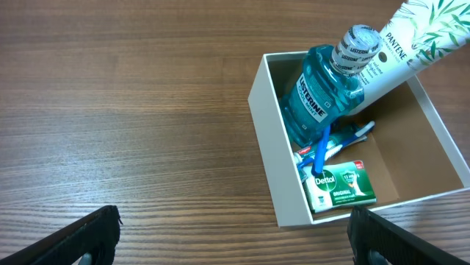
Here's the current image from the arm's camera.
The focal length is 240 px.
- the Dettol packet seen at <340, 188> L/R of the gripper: right
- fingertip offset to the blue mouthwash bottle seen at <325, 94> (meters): right 0.09; up 0.00; forward 0.16
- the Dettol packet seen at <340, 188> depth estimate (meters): 0.29
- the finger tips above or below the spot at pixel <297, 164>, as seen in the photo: below
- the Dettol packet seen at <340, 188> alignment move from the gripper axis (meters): right 0.13; down 0.12
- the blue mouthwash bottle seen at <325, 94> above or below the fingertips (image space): above
